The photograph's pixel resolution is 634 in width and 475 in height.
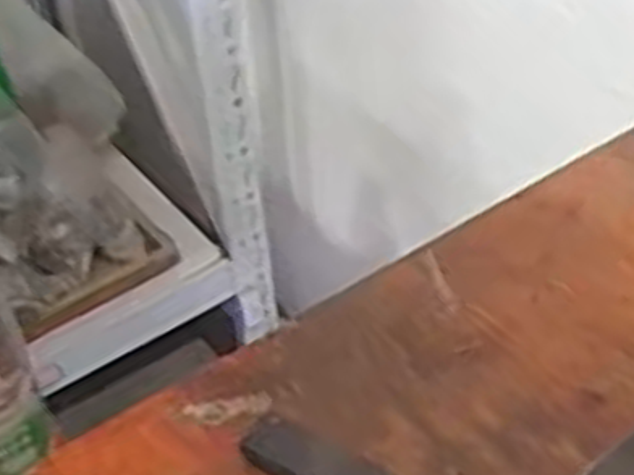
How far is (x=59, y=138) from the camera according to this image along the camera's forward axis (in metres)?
1.34

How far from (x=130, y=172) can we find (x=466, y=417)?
883 millimetres

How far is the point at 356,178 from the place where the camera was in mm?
1155

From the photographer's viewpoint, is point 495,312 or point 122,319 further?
point 122,319

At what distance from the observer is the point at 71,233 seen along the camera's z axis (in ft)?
4.06

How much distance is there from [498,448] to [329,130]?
27.45 inches

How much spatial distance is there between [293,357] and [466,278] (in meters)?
0.09

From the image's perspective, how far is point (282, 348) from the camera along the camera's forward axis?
1.604 ft

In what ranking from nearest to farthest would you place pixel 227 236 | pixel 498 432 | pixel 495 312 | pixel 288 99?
pixel 498 432, pixel 495 312, pixel 288 99, pixel 227 236

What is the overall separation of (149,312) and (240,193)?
0.16 meters

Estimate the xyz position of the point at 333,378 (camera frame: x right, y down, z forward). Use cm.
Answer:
(0.7, 5.7, 47.3)

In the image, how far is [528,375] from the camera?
0.47 meters

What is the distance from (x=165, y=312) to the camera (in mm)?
1223

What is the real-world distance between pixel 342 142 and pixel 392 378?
671mm

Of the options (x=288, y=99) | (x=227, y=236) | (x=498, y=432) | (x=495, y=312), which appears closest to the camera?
(x=498, y=432)

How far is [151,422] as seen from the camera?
475 millimetres

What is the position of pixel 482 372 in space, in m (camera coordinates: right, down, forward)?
(0.066, 0.054, 0.469)

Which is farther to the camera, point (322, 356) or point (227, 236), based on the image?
point (227, 236)

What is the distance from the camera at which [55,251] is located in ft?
4.04

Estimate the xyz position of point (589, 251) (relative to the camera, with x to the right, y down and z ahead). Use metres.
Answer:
(0.118, 0.006, 0.513)

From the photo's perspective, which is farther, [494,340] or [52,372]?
[52,372]

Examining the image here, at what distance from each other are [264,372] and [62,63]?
0.87 m

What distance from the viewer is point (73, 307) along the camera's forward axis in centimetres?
121.4
